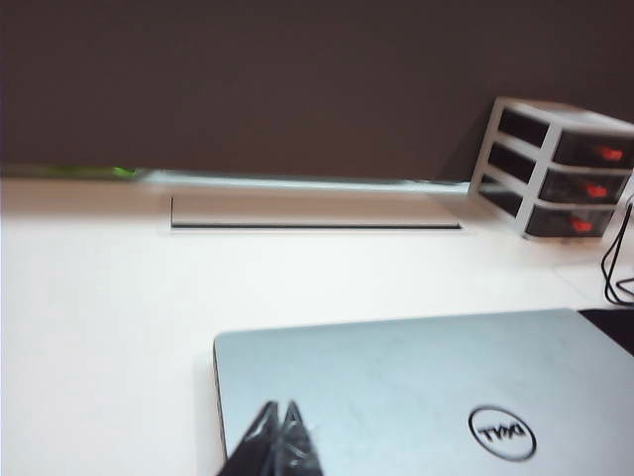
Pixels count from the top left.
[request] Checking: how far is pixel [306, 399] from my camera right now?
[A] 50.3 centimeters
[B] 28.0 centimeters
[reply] B
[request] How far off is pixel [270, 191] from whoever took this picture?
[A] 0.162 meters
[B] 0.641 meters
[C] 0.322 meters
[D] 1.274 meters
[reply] B
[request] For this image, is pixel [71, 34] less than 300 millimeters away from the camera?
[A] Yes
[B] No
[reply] B
